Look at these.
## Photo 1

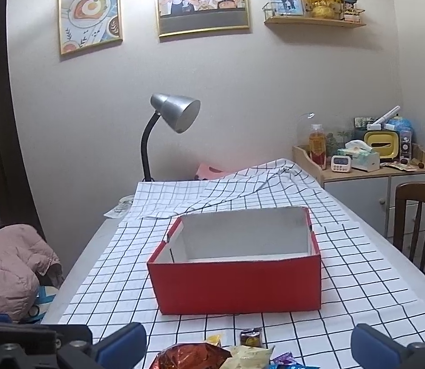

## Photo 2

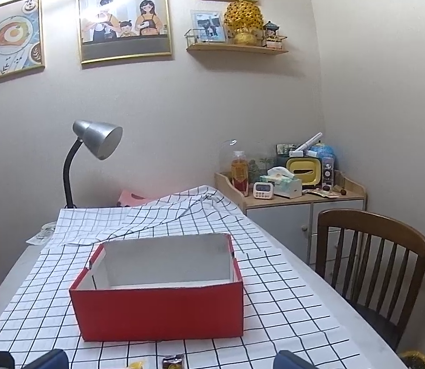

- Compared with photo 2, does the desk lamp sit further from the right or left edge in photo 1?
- Left.
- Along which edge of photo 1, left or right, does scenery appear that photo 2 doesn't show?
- Left.
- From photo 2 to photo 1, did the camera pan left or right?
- Left.
